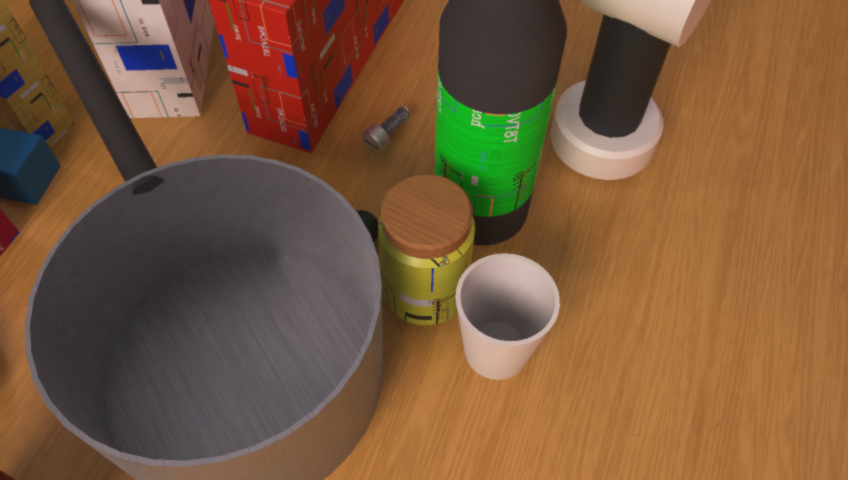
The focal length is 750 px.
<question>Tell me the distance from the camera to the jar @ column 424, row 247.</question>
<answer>Approximately 458 millimetres.</answer>
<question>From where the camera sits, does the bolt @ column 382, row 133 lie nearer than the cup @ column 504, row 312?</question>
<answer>No.</answer>
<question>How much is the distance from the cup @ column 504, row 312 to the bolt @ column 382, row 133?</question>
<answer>Approximately 186 millimetres.</answer>
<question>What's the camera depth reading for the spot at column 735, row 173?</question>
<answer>Approximately 624 millimetres.</answer>
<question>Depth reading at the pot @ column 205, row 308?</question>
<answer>Approximately 548 millimetres.</answer>
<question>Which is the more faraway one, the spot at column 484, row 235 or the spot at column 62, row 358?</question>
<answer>The spot at column 484, row 235.</answer>
